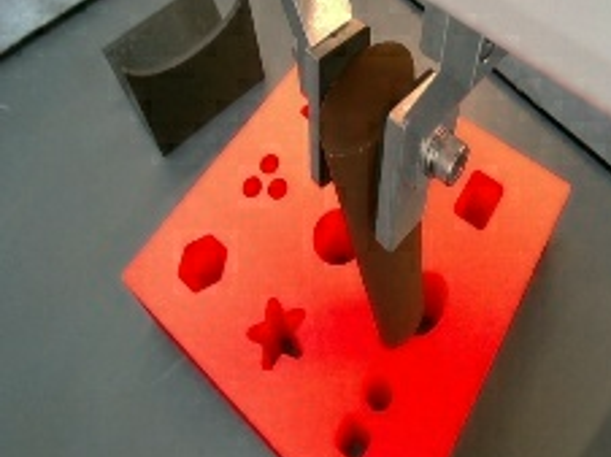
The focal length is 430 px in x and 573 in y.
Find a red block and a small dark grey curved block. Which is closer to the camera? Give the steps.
Red block: pixel (231, 333), depth ~ 27.2 cm
Small dark grey curved block: pixel (177, 63), depth ~ 36.6 cm
Compare the depths: 27.2 < 36.6
Answer: red block
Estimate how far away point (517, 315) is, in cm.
31.5
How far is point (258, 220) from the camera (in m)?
0.30
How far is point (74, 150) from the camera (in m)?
0.42
